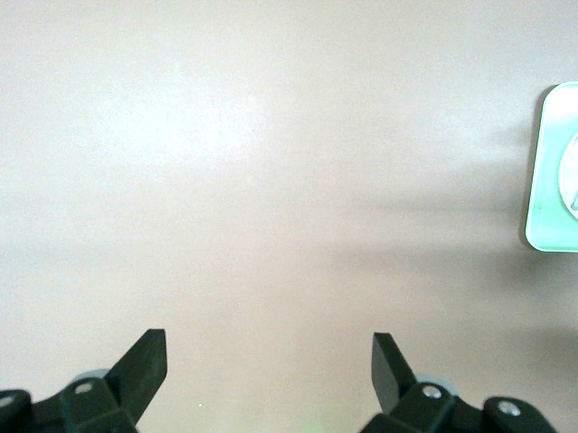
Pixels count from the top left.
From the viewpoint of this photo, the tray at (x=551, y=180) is 55.7 centimeters away.
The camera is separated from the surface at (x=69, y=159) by 58.2 centimeters.
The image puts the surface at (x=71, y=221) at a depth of 59.9 centimeters.
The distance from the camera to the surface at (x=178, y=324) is 62.3 centimeters.
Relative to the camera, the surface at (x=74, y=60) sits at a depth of 55.6 centimeters.
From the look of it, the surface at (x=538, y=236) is 57.2 centimeters from the camera.
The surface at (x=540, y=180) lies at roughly 55.7 centimeters from the camera.
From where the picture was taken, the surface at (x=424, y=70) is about 54.3 centimeters away.
